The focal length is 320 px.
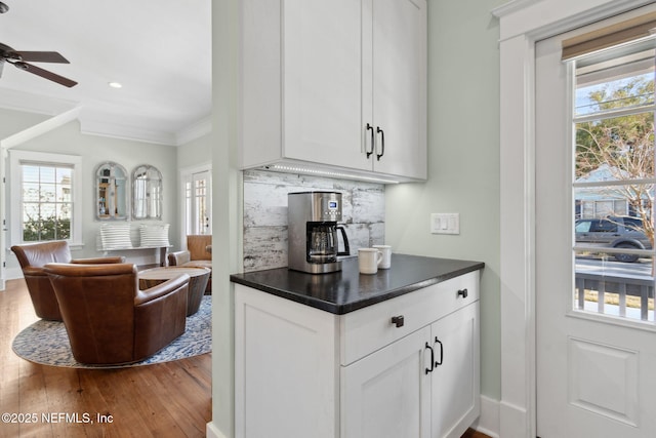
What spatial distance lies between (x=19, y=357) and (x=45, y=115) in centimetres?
407

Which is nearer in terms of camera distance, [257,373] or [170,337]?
[257,373]

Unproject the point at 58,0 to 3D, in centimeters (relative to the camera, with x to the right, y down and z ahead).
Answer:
(-232, -188, 278)

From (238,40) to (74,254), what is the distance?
260 inches

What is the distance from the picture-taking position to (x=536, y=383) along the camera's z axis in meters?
1.66

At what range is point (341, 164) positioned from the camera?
4.82 feet

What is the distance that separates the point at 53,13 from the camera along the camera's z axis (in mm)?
2965

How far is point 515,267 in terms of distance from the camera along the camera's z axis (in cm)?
166

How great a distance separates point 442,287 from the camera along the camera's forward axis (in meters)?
1.47

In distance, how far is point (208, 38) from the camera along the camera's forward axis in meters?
3.40

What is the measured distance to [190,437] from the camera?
5.68 ft

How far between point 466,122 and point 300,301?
4.74 feet

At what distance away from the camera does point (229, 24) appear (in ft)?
4.75

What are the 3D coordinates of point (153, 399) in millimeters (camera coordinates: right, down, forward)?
(-1133, 1169, 2090)

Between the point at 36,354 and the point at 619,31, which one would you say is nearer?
the point at 619,31

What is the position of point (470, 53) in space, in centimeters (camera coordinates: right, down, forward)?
(82, -94, 185)

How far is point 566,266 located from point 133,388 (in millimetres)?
2754

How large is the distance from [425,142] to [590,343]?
133 cm

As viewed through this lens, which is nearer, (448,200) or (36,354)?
(448,200)

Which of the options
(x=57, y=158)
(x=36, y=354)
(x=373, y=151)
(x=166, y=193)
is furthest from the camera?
(x=166, y=193)

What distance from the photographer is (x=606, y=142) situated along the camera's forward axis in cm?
148

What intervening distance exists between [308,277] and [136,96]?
5217 millimetres

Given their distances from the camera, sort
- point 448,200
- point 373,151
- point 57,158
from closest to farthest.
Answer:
point 373,151 → point 448,200 → point 57,158
